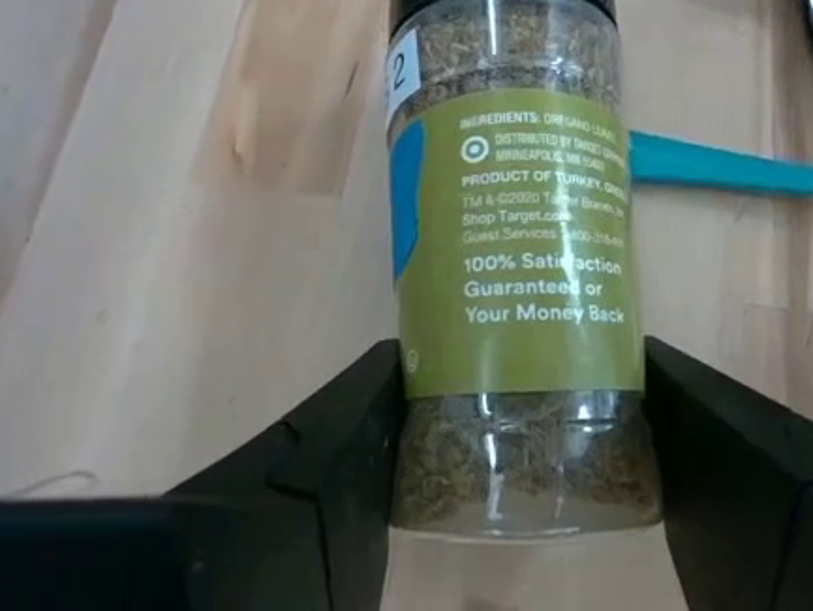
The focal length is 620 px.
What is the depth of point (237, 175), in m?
0.16
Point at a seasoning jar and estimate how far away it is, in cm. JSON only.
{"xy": [524, 452], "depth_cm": 8.3}
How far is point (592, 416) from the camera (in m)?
0.09
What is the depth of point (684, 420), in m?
0.08
